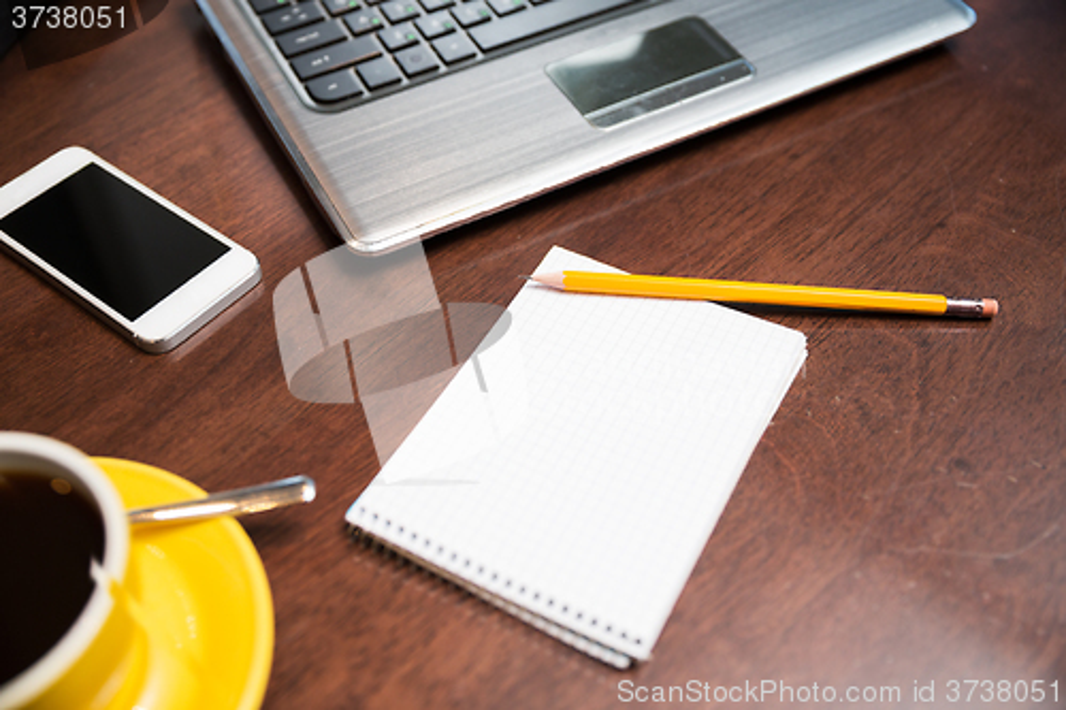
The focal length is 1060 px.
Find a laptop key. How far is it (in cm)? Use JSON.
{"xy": [335, 56], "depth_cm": 50.1}
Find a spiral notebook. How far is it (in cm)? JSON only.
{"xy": [585, 457], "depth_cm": 39.2}
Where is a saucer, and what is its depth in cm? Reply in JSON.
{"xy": [201, 589], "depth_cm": 34.6}
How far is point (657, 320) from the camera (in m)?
0.434
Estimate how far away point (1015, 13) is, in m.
0.585
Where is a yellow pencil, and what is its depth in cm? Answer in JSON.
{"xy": [764, 293], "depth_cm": 43.7}
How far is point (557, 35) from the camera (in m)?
0.525
